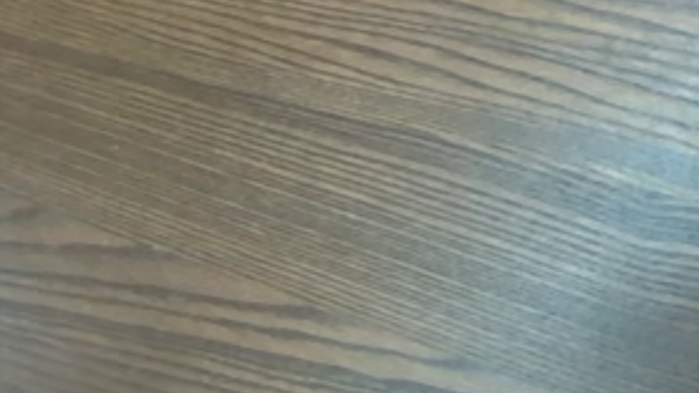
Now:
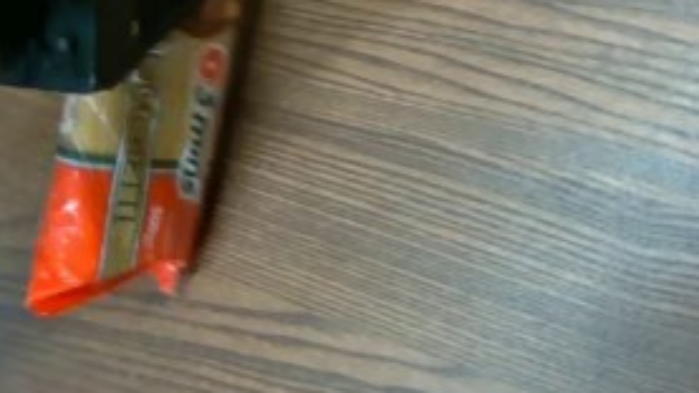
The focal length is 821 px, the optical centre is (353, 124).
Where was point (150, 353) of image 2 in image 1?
[151, 347]
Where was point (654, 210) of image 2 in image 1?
[656, 202]
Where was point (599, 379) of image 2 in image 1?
[600, 371]
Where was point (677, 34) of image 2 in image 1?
[679, 25]
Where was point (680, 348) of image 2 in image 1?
[681, 340]
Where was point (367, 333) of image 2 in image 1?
[368, 326]
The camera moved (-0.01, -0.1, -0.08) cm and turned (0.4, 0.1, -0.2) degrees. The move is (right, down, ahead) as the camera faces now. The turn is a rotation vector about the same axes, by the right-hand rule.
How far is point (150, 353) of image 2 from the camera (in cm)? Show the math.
Same point in image 1: (151, 347)
Lens distortion: small
With the camera's turn undone = (151, 347) rotated by (-0.4, -0.1, 0.2) degrees = (148, 353)
Shift in x = 148 - 150 = -2 px, too small to triangulate
Depth by eye ≈ 42.2 cm
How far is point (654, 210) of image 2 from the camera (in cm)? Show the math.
Same point in image 1: (656, 202)
Lens distortion: small
With the camera's turn undone = (656, 202) rotated by (-0.4, -0.1, 0.2) degrees = (654, 209)
Shift in y = 209 - 210 = -1 px, too small to triangulate
Depth by eye ≈ 33.2 cm
